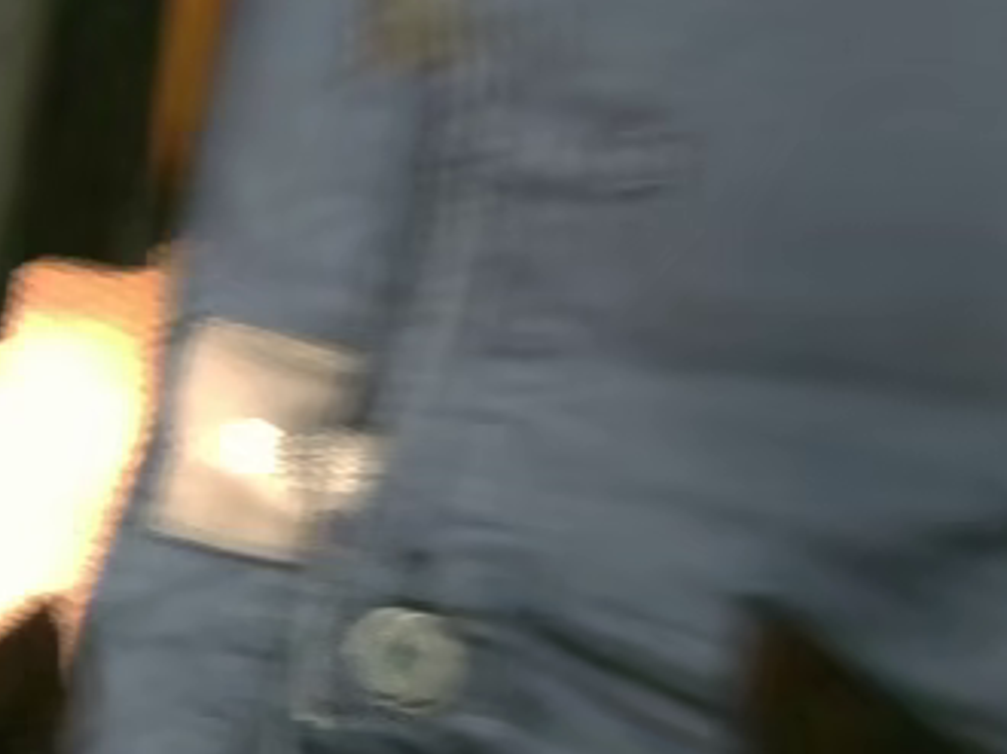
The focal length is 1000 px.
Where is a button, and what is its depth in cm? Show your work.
Position in the image: (404, 645)
Endpoints: (346, 659), (465, 659)
Size in the image = 465 - 346 = 119 px
Actual size: about 2.3 cm
Distance = focal length * actual size / size in the image = 1000 * 2.3 / 119 = 19.3 cm
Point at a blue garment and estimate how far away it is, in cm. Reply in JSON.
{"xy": [837, 257], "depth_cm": 18.6}
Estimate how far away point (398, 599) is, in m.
0.193
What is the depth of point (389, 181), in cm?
18.4
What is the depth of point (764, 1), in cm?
18.1
